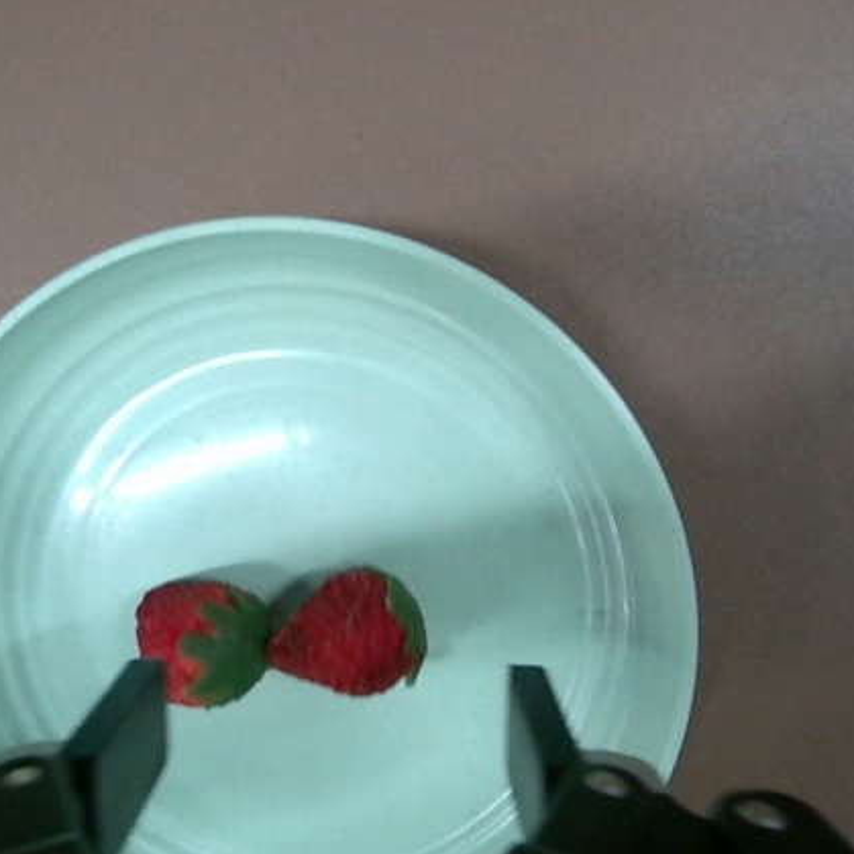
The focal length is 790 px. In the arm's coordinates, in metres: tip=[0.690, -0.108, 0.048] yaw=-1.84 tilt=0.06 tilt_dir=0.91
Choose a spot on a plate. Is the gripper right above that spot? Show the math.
Plate: pixel (15, 459)
Going straight down, the gripper lands at: (348, 680)
Error right in the picture ~ -0.086 m
Error up in the picture ~ 0.054 m
Picture right, in the arm's axes = (cos(yaw), sin(yaw)) = (cos(-1.84), sin(-1.84)) = (-0.266, -0.964)
Picture up, in the arm's axes = (-sin(yaw), cos(yaw)) = (0.964, -0.266)
Move = error right * picture right + error up * picture up = -0.086 * (-0.266, -0.964) + 0.054 * (0.964, -0.266) = (0.075, 0.069) m
Target = tip + move = (0.690, -0.108) + (0.075, 0.069) = (0.765, -0.039) m
Distance to move = sqrt(0.075**2 + 0.069**2) = 0.102 m
Lined up (within 0.02 m)? 0.102 >= 0.02, so no
